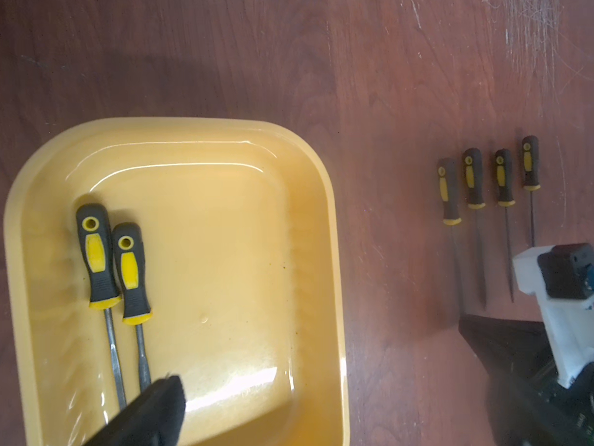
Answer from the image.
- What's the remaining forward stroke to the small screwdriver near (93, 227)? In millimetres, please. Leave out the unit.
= 112
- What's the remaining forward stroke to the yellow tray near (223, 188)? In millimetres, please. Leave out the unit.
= 163
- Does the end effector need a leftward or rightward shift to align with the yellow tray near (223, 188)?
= left
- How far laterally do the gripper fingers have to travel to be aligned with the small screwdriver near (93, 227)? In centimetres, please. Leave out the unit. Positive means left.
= 15.3
